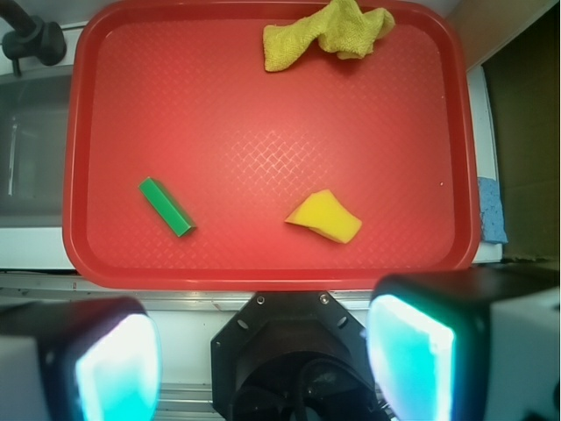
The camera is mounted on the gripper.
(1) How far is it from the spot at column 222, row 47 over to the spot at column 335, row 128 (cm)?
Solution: 15 cm
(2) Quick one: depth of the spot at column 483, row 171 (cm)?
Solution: 30 cm
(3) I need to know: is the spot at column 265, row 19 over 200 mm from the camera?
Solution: yes
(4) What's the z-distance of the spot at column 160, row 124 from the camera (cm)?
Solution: 29 cm
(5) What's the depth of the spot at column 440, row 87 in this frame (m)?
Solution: 0.30 m
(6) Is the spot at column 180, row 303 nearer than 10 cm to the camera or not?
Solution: no
